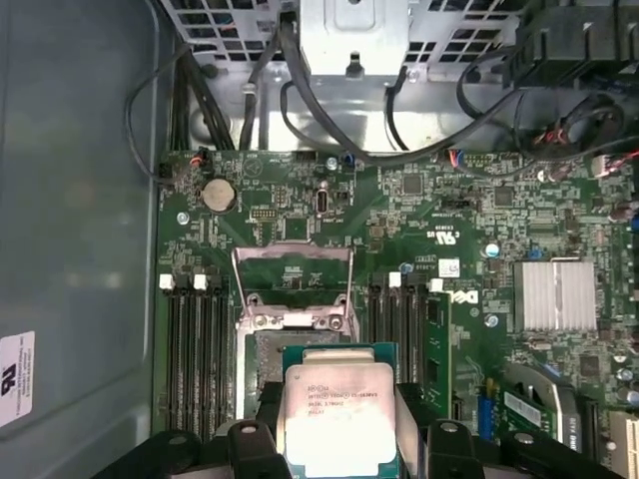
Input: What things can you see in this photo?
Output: I can see a green motherboard, a processor held by a black gripper, memory slots, a silver heatsink, a coin cell battery, black cables and a metal case.
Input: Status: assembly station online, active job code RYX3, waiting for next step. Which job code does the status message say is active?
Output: RYX3
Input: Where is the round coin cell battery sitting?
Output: The coin cell battery is on the green circuit board, near its upper left corner.
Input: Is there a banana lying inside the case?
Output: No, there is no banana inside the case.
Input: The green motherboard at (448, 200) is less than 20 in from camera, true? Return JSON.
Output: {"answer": true}
